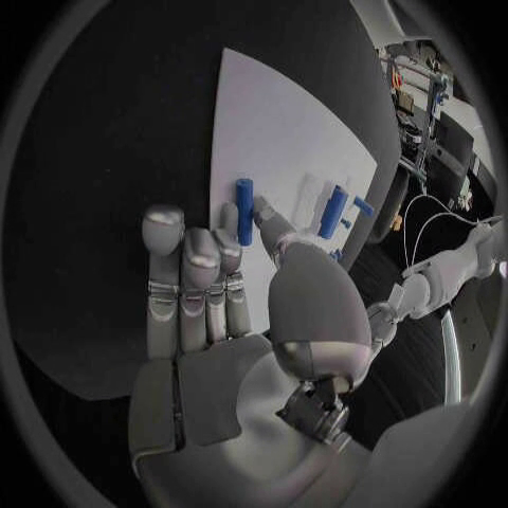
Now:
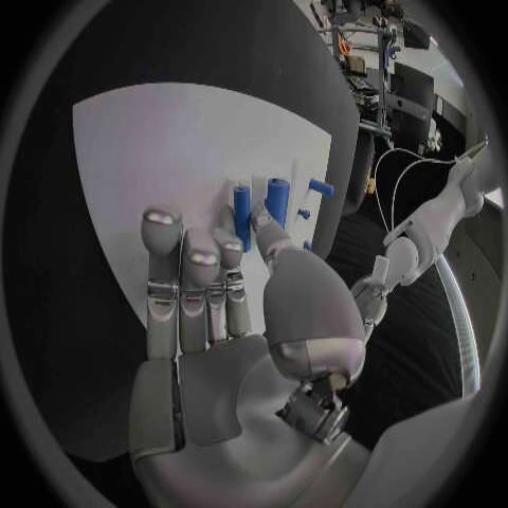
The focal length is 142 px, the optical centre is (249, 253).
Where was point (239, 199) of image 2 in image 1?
moved
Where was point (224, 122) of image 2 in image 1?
[320, 126]
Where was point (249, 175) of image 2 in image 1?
[322, 173]
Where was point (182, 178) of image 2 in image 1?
[286, 153]
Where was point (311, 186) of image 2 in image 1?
[355, 202]
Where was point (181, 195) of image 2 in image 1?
[281, 165]
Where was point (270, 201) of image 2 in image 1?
[334, 200]
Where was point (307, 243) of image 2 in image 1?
[338, 252]
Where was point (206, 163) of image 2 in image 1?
[302, 150]
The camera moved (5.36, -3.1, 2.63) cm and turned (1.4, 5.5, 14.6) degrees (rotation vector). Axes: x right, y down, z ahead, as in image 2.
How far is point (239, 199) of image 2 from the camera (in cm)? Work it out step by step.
Match in image 1: it moved, so can't triangulate
Depth ≈ 11.5 cm
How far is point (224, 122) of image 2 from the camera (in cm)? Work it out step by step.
Match in image 1: (320, 126)
Lens distortion: too large to triangulate
Depth ≈ 9.7 cm
